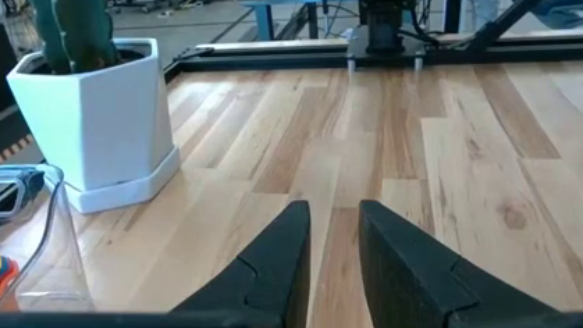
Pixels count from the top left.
the spot at column 457, row 89 camera distance:
63 cm.
the spot at column 483, row 206 to the spot at column 50, row 86 straight line:
38 cm.
the spot at column 336, row 289 compared to the spot at column 138, row 203, nearer:
The spot at column 336, row 289.
